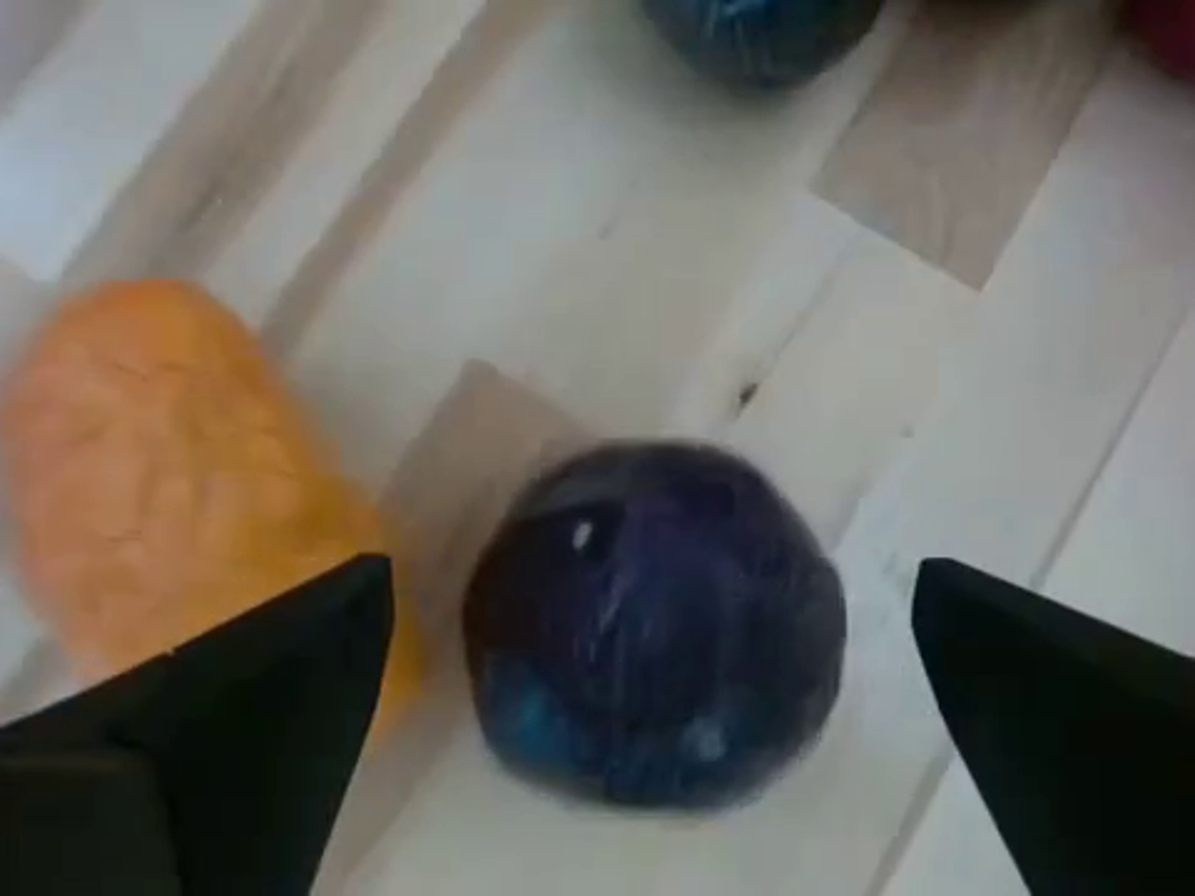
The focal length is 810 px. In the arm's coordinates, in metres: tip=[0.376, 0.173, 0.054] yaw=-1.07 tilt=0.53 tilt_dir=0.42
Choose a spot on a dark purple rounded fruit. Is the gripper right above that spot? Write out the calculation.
Dark purple rounded fruit: at (653, 625)
Spot straight below the gripper: (654, 590)
Error right in the image ≈ -0.001 m
Error up in the image ≈ -0.005 m
Image right, in the arm's axes = (cos(yaw), sin(yaw)) = (cos(-1.07), sin(-1.07)) = (0.480, -0.877)
Image up, in the arm's axes = (-sin(yaw), cos(yaw)) = (0.877, 0.480)
Move = error right * image right + error up * image up = -0.001 * (0.480, -0.877) + (-0.005) * (0.877, 0.480) = (-0.005, -0.002) m
Target = tip + move = (0.376, 0.173) + (-0.005, -0.002) = (0.371, 0.171) m
Length of the move = sqrt((-0.005)^2 + (-0.002)^2) = 0.005 m
Lined up (within 0.02 m)? 0.005 < 0.02, so yes
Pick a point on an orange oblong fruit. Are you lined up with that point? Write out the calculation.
Orange oblong fruit: at (185, 508)
Spot straight below the gripper: (654, 590)
Error right in the image ≈ -0.070 m
Error up in the image ≈ 0.012 m
Image right, in the arm's axes = (cos(yaw), sin(yaw)) = (cos(-1.07), sin(-1.07)) = (0.480, -0.877)
Image up, in the arm's axes = (-sin(yaw), cos(yaw)) = (0.877, 0.480)
Move = error right * image right + error up * image up = -0.070 * (0.480, -0.877) + 0.012 * (0.877, 0.480) = (-0.023, 0.067) m
Target = tip + move = (0.376, 0.173) + (-0.023, 0.067) = (0.353, 0.240) m
Length of the move = sqrt((-0.023)^2 + 0.067^2) = 0.071 m
Lined up (within 0.02 m)? 0.071 >= 0.02, so no
